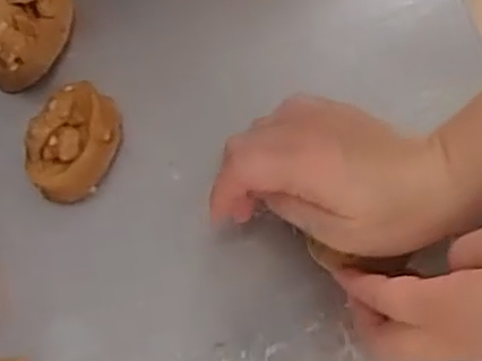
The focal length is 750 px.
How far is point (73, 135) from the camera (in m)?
0.42
